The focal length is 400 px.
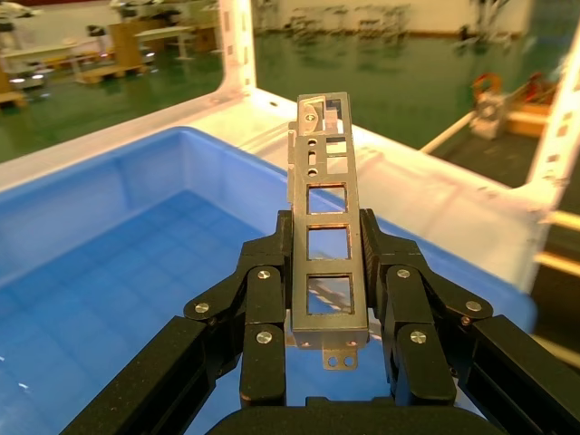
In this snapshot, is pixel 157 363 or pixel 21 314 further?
pixel 21 314

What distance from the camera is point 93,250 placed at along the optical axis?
387mm

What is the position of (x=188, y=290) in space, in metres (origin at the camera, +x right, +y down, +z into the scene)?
(-0.090, 0.065, 0.353)

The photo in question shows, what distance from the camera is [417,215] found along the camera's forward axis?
0.475 m

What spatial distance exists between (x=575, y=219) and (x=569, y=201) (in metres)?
0.240

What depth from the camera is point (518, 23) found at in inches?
169.15

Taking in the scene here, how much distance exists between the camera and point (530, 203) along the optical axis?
0.467 metres

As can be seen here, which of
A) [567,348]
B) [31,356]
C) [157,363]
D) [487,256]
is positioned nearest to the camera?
[157,363]

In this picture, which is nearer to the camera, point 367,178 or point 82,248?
point 82,248

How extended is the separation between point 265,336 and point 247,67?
2.316ft

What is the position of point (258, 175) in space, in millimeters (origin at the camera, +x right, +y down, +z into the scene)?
(-32, -43, 407)

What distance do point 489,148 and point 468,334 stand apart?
5.047ft

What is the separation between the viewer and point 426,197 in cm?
50.6

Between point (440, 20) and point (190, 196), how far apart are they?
5.089 m

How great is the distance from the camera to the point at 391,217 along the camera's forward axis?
0.472 m

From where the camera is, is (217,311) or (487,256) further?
(487,256)

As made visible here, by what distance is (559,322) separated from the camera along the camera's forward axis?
1.183 metres

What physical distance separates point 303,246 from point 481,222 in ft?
1.248

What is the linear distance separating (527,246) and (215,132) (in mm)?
464

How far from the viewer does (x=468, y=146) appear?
148.2 centimetres

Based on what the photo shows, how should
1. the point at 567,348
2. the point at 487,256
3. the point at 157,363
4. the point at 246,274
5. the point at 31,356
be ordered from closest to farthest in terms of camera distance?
the point at 157,363 < the point at 246,274 < the point at 31,356 < the point at 487,256 < the point at 567,348

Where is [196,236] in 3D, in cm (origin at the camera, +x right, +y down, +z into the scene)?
(-9.7, 1.9, 41.4)

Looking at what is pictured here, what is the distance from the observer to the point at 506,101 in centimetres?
148.0
